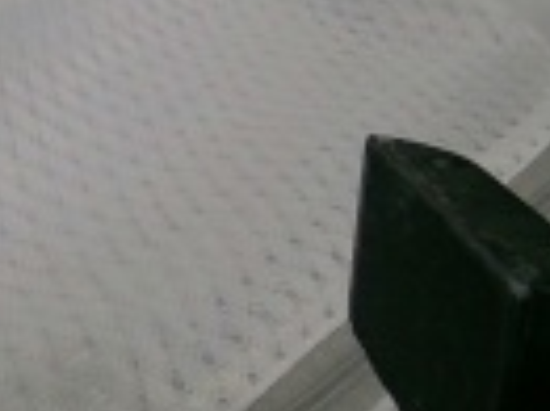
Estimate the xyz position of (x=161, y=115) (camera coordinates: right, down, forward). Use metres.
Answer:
(-0.026, -0.020, 0.205)

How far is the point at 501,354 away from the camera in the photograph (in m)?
0.081

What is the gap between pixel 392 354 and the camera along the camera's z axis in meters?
0.101

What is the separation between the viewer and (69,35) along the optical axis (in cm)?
20.7

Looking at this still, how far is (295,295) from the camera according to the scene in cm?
18.9

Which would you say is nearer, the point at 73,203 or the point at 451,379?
the point at 451,379

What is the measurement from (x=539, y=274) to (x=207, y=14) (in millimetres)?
166

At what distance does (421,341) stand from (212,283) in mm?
92

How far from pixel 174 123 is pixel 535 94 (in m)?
0.114

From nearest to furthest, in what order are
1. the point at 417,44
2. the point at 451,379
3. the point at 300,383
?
the point at 451,379
the point at 300,383
the point at 417,44

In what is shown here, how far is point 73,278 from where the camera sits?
0.169 m

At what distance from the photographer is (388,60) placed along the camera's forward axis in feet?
0.834

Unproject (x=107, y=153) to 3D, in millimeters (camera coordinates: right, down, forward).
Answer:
(-36, -11, 191)

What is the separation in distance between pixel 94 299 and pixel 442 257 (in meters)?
0.093

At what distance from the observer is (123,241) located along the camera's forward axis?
0.179 meters

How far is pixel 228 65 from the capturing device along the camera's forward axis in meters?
0.225

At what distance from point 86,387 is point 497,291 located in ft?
0.310

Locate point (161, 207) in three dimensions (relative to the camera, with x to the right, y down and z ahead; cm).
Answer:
(-2.4, 0.0, 18.9)

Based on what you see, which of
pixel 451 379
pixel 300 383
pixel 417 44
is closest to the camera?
pixel 451 379

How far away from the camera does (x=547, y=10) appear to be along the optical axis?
0.306 metres

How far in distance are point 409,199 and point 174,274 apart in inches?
3.54

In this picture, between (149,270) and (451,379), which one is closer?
(451,379)

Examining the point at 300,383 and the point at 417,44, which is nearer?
the point at 300,383
